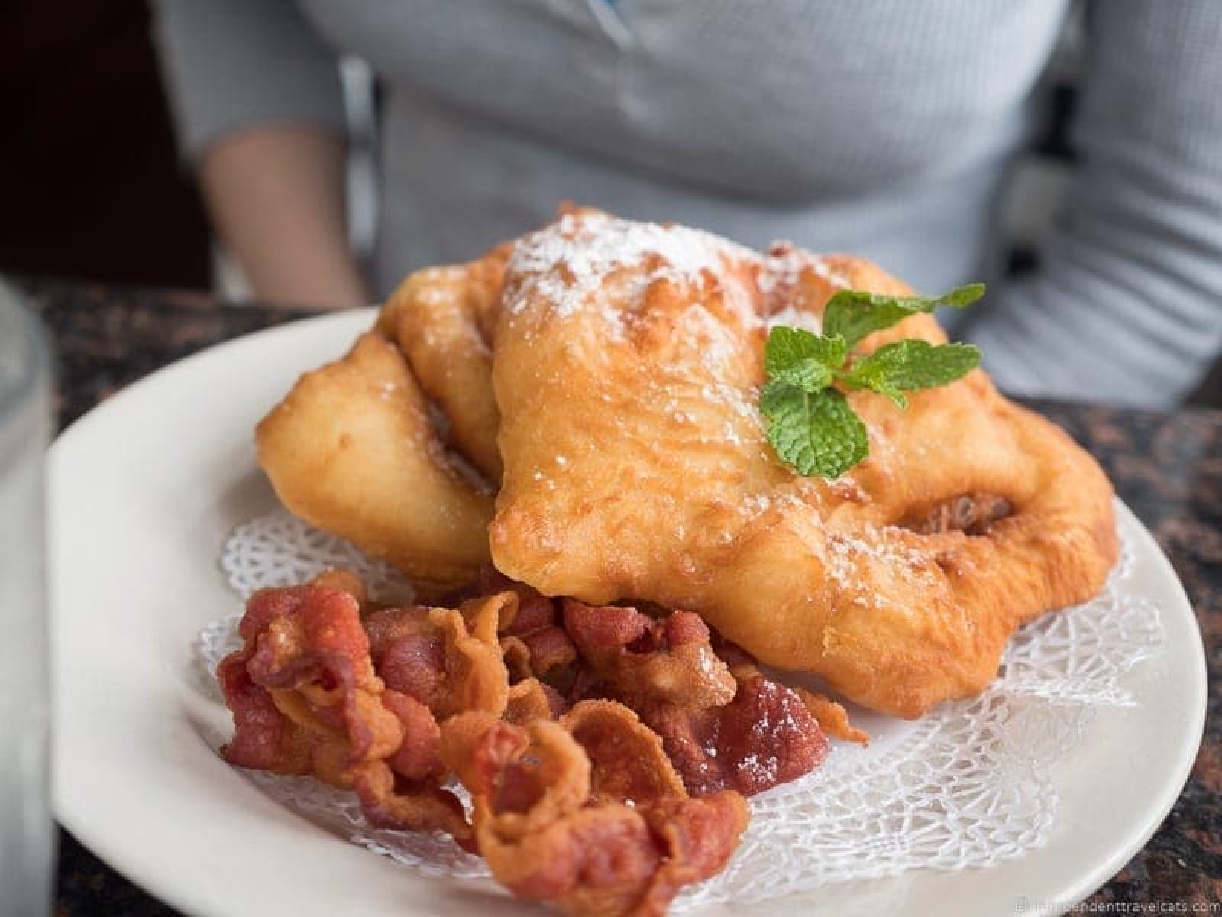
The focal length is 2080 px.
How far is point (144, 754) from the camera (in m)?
0.386
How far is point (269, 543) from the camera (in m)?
0.470
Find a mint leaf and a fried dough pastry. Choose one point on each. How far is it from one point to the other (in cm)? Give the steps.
Mint leaf: at (885, 311), depth ~ 45.2 cm
Fried dough pastry: at (686, 462), depth ~ 42.0 cm
Offset across the image ~ 5.5 cm
Depth offset = 45.2 - 42.0 = 3.2 cm
Straight-line distance = sqrt(offset across the image**2 + depth offset**2) = sqrt(5.5**2 + 3.2**2) = 6.4 cm
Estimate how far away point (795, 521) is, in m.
0.417
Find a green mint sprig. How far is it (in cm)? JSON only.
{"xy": [834, 359], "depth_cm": 43.8}
